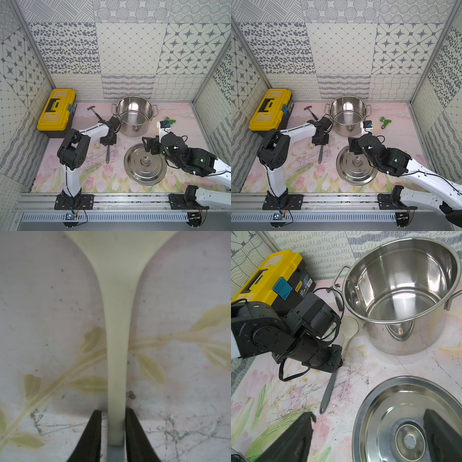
Input: what's the forward distance to the spoon near (329, 388) from the fingertips along the tool axis
Use metres. Round it.
Output: approximately 0.24m
Input: How far left or right should I steer the arm to line up with the spoon near (329, 388)? Use metres. Round it.
Output: 0.11m to the left
